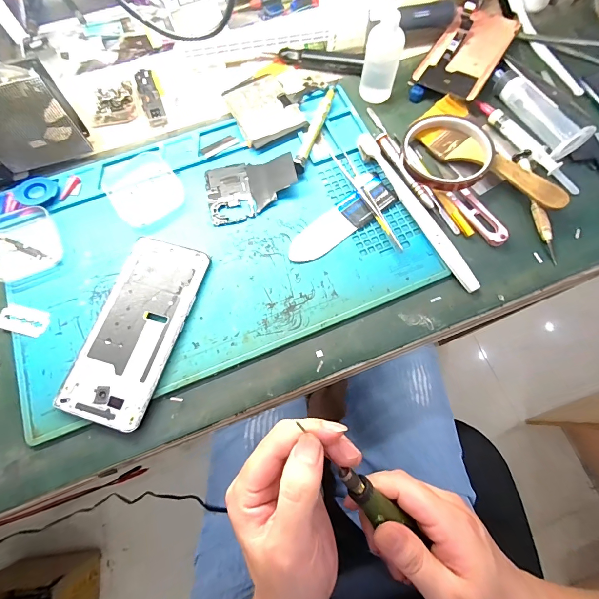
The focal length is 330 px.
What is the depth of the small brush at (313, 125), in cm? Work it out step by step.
Edge pixels: (332, 86), (296, 171)
Real size across the view ≈ 9.5 cm
Size in pixels = sqrt((332 - 296)^2 + (171 - 86)^2) = 92 px
Depth = focal length * real size / size in pixels = 330 * 9.5 / 92 = 34.1 cm
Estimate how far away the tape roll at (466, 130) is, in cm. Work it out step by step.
Edge pixels: (402, 152), (495, 152)
Real size across the view ≈ 9.2 cm
Size in pixels = 495 - 402 = 93 px
Depth = focal length * real size / size in pixels = 330 * 9.2 / 93 = 32.6 cm
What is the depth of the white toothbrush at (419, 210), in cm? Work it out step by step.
Edge pixels: (358, 135), (476, 291)
Real size across the view ≈ 18.5 cm
Size in pixels = sqrt((476 - 358)^2 + (291 - 135)^2) = 196 px
Depth = focal length * real size / size in pixels = 330 * 18.5 / 196 = 31.1 cm
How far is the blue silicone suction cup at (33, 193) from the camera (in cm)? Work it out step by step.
Edge pixels: (12, 192), (59, 189)
Real size across the view ≈ 4.6 cm
Size in pixels = sqrt((59 - 12)^2 + (192 - 189)^2) = 47 px
Depth = focal length * real size / size in pixels = 330 * 4.6 / 47 = 32.3 cm
